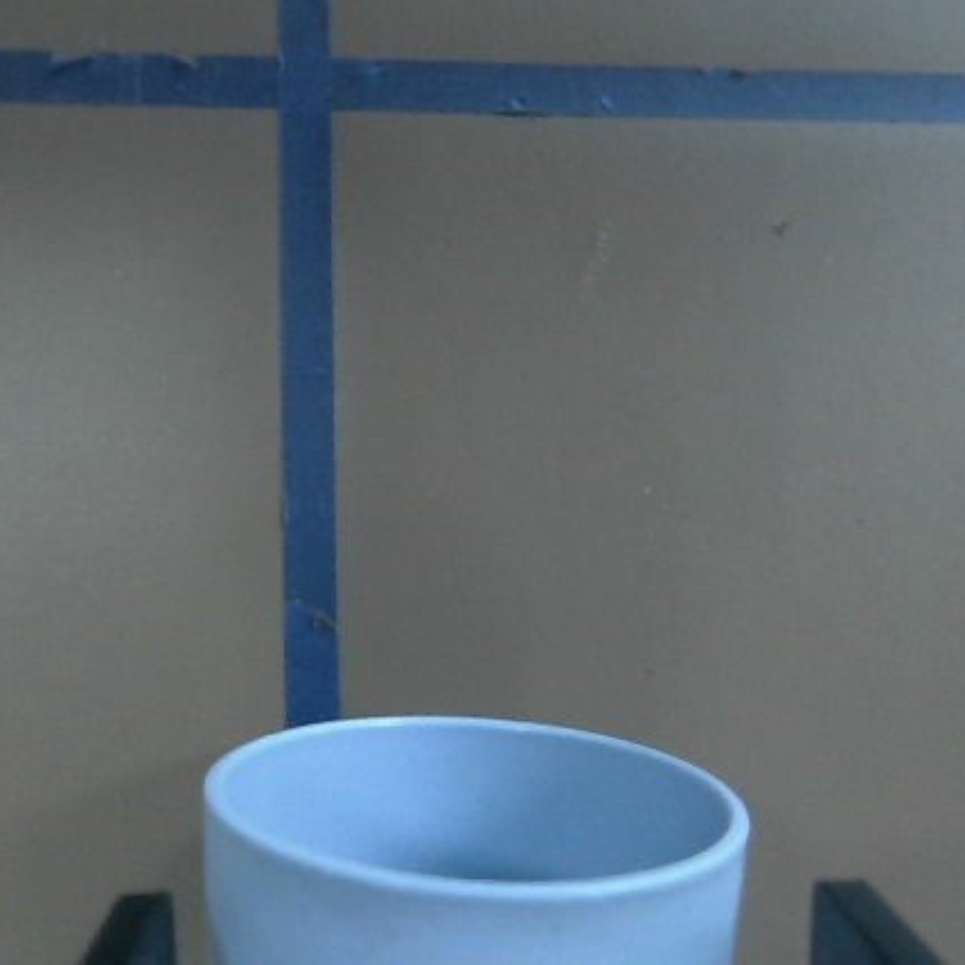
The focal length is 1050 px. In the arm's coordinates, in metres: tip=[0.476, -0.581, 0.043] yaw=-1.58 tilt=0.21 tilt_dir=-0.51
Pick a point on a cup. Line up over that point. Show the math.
Cup: pixel (452, 893)
Going straight down, the gripper lands at: (486, 912)
Error right in the image ≈ -0.010 m
Error up in the image ≈ 0.012 m
Image right, in the arm's axes = (cos(yaw), sin(yaw)) = (cos(-1.58), sin(-1.58)) = (-0.009, -1.000)
Image up, in the arm's axes = (-sin(yaw), cos(yaw)) = (1.000, -0.009)
Move = error right × image right + error up × image up = -0.010 × (-0.009, -1.000) + 0.012 × (1.000, -0.009) = (0.012, 0.010) m
New position = tip + move = (0.476, -0.581) + (0.012, 0.010) = (0.488, -0.571) m
Distance to move = √(0.012² + 0.010²) = 0.016 m
Already lined up (within 0.02 m)? 0.016 < 0.02, so yes
